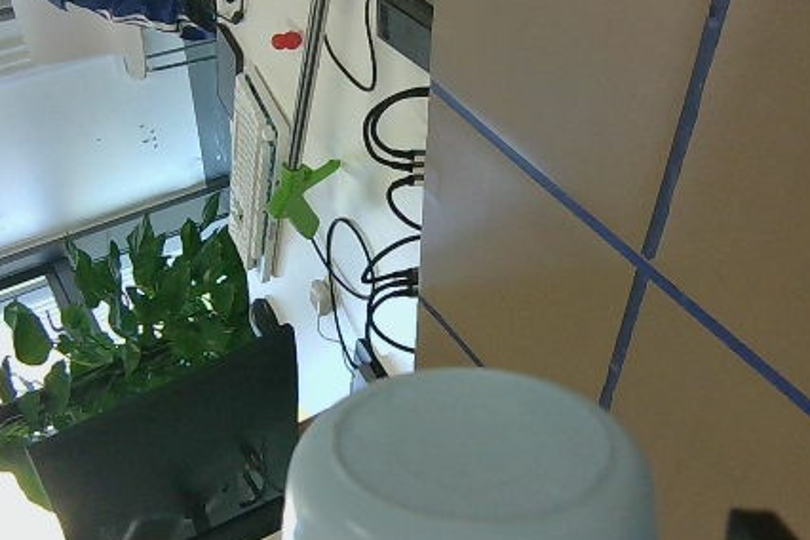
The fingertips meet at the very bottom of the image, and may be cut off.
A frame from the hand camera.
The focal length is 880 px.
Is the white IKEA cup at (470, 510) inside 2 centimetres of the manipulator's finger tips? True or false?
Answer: False
